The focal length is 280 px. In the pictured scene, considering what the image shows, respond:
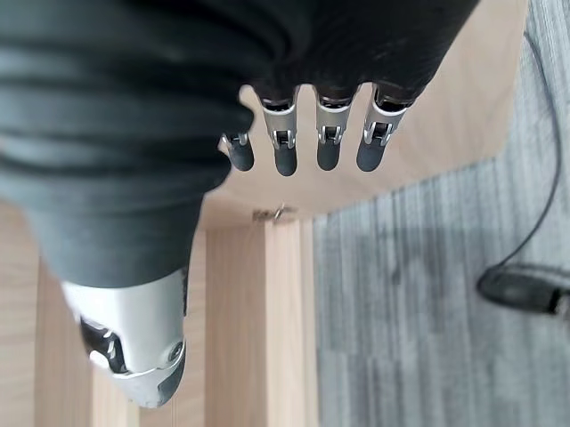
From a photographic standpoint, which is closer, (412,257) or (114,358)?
(114,358)

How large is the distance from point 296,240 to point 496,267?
1.309 ft

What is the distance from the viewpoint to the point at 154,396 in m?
0.08

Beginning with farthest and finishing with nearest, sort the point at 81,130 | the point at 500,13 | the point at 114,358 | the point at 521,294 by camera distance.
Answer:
the point at 521,294, the point at 500,13, the point at 114,358, the point at 81,130

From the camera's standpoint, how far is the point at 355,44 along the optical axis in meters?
0.07

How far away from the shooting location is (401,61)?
0.07 meters

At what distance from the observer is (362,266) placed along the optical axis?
0.66 m

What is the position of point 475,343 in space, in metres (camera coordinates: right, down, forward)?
(0.382, 0.217, 0.526)

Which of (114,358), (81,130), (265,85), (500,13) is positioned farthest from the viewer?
(500,13)

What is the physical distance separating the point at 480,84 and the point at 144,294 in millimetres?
365

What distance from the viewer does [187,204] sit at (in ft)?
0.20

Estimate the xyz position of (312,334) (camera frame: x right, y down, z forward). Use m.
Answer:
(0.102, 0.264, 0.701)

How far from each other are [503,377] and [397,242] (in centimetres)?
29.9

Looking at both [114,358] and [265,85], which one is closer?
[114,358]

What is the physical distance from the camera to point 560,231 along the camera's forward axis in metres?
0.47

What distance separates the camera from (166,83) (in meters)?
0.04

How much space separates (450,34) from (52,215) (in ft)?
0.31

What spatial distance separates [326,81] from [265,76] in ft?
0.09

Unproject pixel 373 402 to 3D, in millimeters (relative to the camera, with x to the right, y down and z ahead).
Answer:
(227, 387, 624)

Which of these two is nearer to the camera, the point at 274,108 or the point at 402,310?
the point at 274,108

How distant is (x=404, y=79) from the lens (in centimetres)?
8.3

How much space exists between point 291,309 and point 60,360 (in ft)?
1.59

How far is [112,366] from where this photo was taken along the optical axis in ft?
0.21
